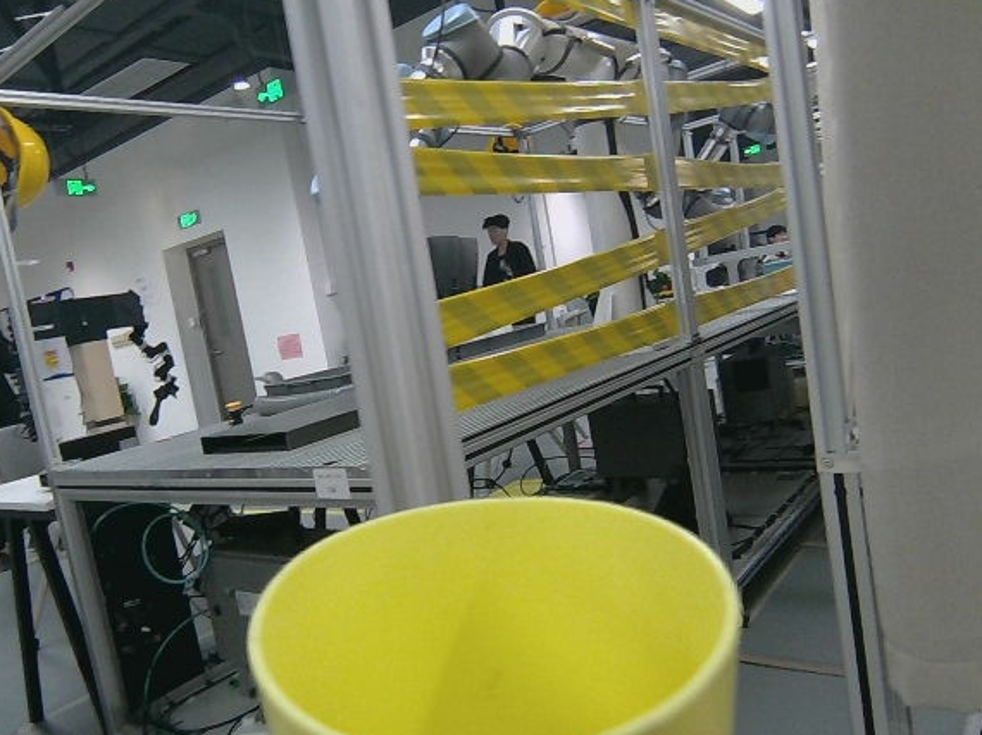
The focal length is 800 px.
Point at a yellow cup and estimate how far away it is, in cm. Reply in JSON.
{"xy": [514, 648], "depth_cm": 15.4}
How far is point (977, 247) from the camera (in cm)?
70.8
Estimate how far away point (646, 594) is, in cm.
13.7
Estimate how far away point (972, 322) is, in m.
0.72
